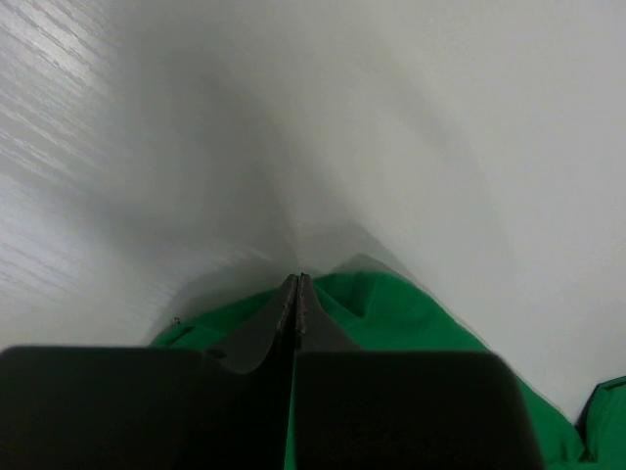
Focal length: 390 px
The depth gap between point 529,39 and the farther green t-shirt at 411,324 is 33 mm.
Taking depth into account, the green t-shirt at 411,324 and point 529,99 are 119 mm apart.
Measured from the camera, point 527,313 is 239 mm away.
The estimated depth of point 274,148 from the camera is 140 mm.
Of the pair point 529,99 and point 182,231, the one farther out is point 529,99.
